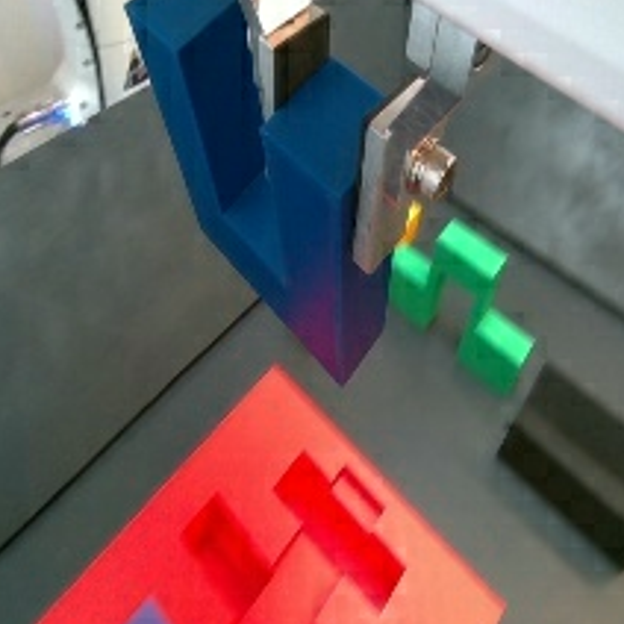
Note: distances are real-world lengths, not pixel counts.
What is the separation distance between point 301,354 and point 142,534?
216mm

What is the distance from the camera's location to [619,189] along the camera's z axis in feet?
1.811

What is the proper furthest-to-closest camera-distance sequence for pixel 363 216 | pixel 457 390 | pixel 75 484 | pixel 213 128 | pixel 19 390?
pixel 457 390 → pixel 75 484 → pixel 19 390 → pixel 213 128 → pixel 363 216

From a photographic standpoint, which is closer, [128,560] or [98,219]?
[128,560]

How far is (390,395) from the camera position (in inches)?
18.85

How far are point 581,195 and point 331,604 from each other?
18.94 inches

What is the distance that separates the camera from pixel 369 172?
0.122 metres

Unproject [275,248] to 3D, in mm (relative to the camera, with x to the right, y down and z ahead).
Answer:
(-17, -21, 207)

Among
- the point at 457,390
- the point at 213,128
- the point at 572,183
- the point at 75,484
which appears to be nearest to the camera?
the point at 213,128

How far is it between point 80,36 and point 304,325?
1.548 ft

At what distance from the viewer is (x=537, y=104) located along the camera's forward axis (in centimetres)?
59.8

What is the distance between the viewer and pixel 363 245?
0.453 ft

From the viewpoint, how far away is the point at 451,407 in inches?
18.74

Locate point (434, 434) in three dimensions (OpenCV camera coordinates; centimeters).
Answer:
(12.0, 9.0, 45.9)

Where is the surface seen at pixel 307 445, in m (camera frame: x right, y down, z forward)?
(-0.004, 0.083, 0.385)

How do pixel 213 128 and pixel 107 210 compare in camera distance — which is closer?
pixel 213 128

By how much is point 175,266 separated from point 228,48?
32.2 centimetres

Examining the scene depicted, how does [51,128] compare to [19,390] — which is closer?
[19,390]

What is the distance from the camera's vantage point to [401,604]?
0.327 metres

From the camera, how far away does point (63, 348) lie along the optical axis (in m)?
0.408

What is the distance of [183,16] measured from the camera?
161 mm

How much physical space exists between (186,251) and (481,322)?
0.308 m

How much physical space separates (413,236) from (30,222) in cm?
42.7
